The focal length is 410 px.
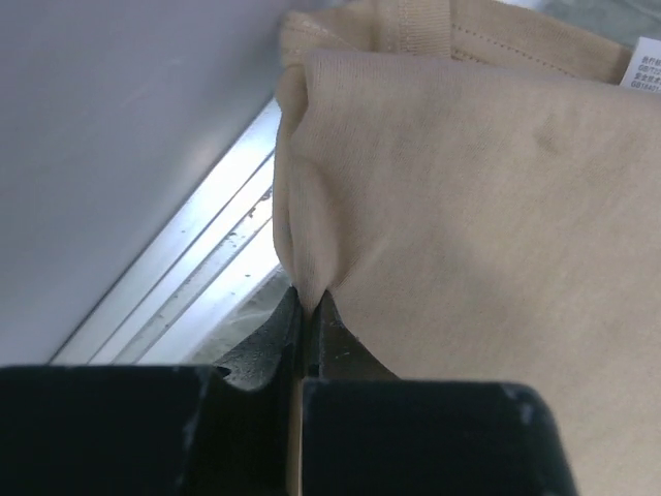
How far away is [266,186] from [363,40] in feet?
0.21

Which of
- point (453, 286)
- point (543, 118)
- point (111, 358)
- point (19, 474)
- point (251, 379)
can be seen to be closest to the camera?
point (19, 474)

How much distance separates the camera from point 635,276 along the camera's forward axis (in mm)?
147

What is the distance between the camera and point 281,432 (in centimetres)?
6.0

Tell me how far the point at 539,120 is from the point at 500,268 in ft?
0.17

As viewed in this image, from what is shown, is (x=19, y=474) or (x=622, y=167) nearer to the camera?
(x=19, y=474)

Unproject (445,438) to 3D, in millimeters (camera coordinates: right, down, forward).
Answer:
(9, 14, 30)

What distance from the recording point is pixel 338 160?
134 millimetres

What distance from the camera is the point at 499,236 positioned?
0.480ft

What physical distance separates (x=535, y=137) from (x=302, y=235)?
0.08 m

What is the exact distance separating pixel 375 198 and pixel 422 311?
1.91 inches

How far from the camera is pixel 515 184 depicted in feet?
0.46

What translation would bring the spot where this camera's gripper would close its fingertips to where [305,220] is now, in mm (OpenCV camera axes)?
(-2, -28, -15)

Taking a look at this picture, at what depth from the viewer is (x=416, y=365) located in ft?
0.53

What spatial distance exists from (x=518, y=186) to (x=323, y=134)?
0.07 meters

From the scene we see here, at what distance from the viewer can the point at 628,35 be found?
5.37 inches

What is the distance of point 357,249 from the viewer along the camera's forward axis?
0.14 m

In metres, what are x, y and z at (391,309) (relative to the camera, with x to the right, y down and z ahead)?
(0.024, 0.023, 0.155)

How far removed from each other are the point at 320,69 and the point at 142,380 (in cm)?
11.1

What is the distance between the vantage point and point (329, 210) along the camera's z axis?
137 mm

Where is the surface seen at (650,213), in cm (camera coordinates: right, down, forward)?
(11.1, -1.3, 13.9)

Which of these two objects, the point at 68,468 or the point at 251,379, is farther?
the point at 251,379

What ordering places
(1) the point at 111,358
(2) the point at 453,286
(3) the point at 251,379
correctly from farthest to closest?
(1) the point at 111,358 > (2) the point at 453,286 > (3) the point at 251,379

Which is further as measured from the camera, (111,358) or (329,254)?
(111,358)

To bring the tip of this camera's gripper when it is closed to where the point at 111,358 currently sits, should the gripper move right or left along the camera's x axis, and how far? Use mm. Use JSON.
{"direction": "left", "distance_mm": 105}

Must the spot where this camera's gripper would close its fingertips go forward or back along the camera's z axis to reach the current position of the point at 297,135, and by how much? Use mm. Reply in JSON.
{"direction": "back", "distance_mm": 21}

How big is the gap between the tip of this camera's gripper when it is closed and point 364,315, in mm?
21
